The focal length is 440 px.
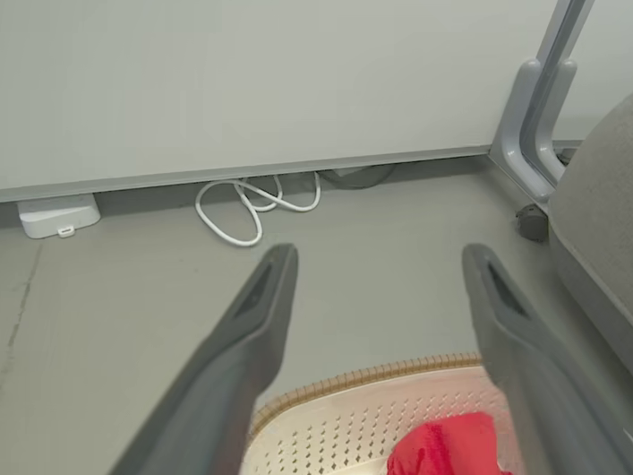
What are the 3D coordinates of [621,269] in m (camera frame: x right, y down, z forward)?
(0.338, 0.036, 0.434)

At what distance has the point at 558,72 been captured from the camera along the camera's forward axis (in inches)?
26.48

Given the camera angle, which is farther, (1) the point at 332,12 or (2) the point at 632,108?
(1) the point at 332,12

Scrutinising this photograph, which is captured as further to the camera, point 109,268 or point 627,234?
point 109,268

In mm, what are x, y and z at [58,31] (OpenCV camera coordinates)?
(-271, -219, 500)

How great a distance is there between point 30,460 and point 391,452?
1.129 feet

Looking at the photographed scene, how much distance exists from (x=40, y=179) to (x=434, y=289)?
1.780ft

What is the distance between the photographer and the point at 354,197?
758mm

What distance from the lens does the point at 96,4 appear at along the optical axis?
488 millimetres

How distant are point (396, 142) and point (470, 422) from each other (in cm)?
45.5

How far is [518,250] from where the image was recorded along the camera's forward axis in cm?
68.1

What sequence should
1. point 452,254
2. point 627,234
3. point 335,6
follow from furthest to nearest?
point 452,254 > point 335,6 > point 627,234

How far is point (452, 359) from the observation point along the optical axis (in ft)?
1.169

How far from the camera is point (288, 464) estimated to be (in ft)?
1.220

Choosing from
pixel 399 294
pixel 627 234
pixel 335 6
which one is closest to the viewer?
pixel 627 234

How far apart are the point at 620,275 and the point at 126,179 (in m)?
0.641

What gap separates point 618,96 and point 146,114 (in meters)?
0.812

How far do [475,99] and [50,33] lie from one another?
570mm

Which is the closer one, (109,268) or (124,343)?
(124,343)

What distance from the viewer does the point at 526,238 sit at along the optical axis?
0.702m

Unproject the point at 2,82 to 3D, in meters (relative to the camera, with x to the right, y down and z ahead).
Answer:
(-0.341, -0.170, 0.525)

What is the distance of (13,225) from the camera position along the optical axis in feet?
2.235

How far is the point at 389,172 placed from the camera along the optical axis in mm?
803
